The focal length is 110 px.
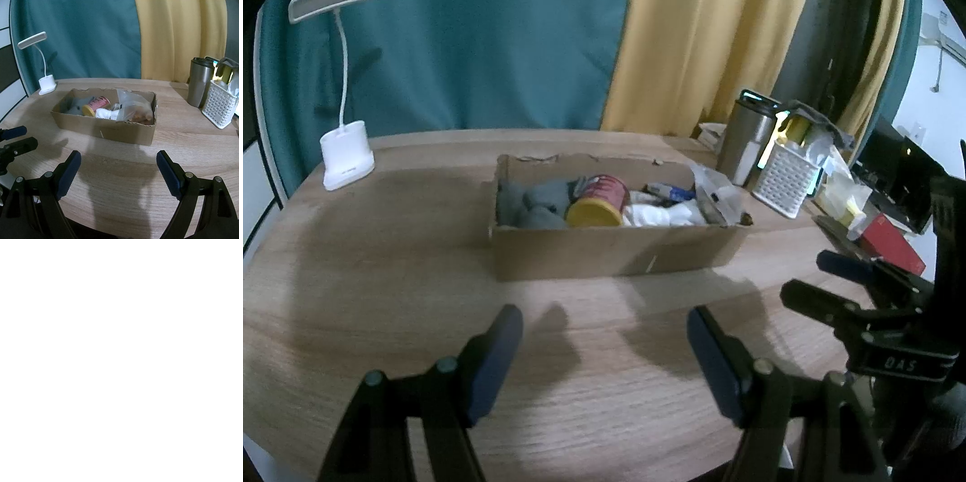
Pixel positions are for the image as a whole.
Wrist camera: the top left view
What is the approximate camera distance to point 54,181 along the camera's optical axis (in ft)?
0.205

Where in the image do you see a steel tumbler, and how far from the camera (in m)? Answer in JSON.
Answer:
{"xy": [199, 82], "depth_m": 0.278}

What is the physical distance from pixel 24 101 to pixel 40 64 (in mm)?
271

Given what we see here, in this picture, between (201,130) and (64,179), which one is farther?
(201,130)

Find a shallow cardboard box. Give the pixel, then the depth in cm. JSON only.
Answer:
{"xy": [120, 132], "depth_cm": 22.9}

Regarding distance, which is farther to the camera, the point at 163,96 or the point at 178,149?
the point at 163,96

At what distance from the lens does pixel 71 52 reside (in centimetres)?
49.1

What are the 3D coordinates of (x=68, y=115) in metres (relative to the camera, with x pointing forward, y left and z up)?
(0.236, 0.115, 0.010)

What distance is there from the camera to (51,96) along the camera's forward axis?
473 mm

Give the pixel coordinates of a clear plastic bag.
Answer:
(133, 108)

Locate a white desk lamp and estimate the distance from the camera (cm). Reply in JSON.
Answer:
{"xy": [46, 84], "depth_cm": 50.3}

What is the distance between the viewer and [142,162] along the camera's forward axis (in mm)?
212

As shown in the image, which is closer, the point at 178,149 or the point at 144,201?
the point at 144,201

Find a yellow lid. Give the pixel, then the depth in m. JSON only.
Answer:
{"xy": [88, 110], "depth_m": 0.269}

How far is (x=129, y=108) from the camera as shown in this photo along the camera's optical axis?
191 mm

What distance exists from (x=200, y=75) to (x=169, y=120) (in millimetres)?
178

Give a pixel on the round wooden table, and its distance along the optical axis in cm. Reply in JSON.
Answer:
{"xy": [184, 139], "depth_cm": 24.1}

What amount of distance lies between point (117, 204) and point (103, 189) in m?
0.037

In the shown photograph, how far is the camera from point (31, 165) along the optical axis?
20.6 cm

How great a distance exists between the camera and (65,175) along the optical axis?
7.3 cm

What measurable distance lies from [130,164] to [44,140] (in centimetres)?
24.0

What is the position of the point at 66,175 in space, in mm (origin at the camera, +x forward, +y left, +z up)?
(75, 41, -44)

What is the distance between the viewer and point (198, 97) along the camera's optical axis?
1.008 feet
